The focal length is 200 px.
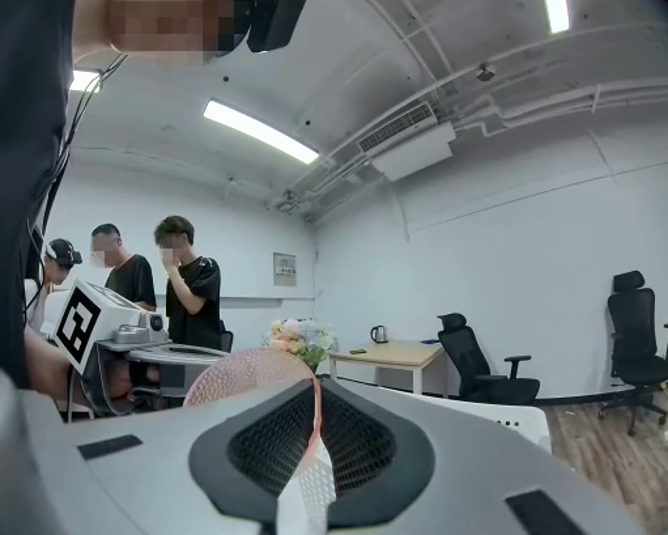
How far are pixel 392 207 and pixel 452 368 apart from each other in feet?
7.347

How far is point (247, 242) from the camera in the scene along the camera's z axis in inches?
111.27

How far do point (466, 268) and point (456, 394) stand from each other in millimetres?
1450

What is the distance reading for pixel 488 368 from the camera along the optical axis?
1.442m

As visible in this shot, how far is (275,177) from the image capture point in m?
2.898

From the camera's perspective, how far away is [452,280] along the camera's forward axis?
7.065 feet

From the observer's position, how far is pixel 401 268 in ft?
8.550

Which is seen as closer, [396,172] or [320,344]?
[320,344]

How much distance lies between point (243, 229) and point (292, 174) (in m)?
1.128

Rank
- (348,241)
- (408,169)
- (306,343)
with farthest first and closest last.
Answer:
(348,241)
(408,169)
(306,343)

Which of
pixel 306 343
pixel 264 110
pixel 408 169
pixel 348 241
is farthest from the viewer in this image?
pixel 348 241

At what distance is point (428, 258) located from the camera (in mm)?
2387

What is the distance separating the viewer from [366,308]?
2.879m

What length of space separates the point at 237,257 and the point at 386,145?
239.6cm

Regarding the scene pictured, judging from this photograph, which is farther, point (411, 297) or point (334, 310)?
point (334, 310)

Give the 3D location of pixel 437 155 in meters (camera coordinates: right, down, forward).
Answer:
(1.232, -1.342, 2.088)

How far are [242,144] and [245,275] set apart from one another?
1.788 m

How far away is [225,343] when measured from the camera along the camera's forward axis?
6.672ft

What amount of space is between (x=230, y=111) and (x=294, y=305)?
9.106 ft

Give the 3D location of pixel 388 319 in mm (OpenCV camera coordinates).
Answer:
(759, 710, 2623)

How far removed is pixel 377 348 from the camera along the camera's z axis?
2043mm

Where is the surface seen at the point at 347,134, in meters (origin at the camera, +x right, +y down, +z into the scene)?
(0.194, -1.788, 2.414)

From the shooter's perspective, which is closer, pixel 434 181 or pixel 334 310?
pixel 434 181
